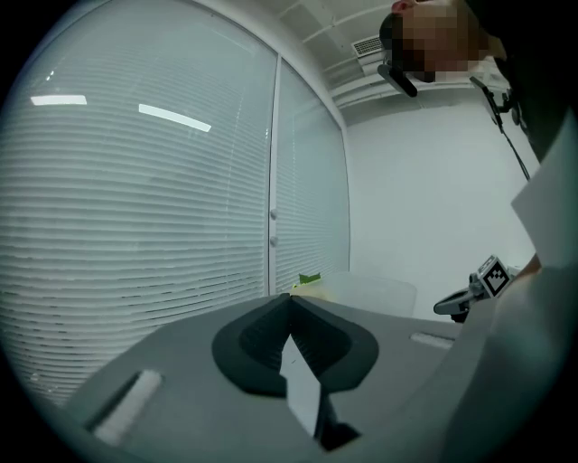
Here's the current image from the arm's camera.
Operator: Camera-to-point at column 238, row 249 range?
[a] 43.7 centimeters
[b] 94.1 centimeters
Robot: [a] 43.7 centimeters
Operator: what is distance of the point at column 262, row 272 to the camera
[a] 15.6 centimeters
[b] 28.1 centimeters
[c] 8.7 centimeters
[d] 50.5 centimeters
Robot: [d] 50.5 centimeters
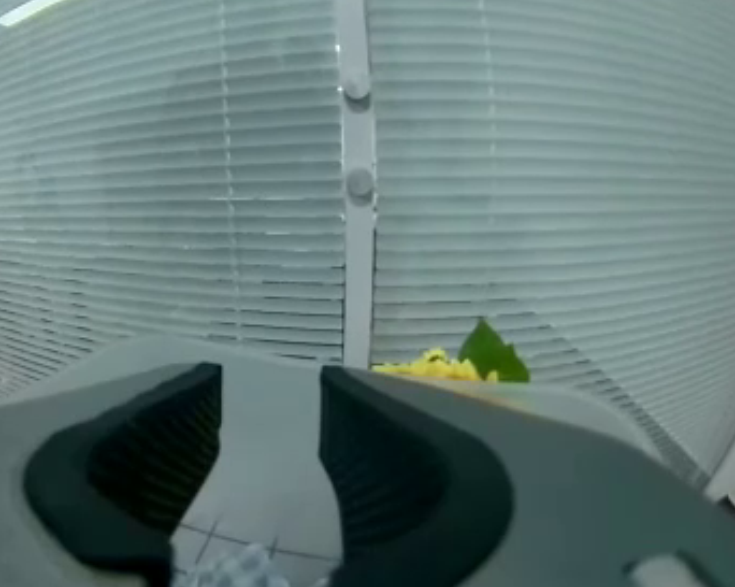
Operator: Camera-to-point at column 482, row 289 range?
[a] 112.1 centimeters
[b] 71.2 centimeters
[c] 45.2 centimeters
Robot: [c] 45.2 centimeters
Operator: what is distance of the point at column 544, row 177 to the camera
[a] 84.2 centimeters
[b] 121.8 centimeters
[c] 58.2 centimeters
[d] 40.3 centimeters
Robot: [d] 40.3 centimeters
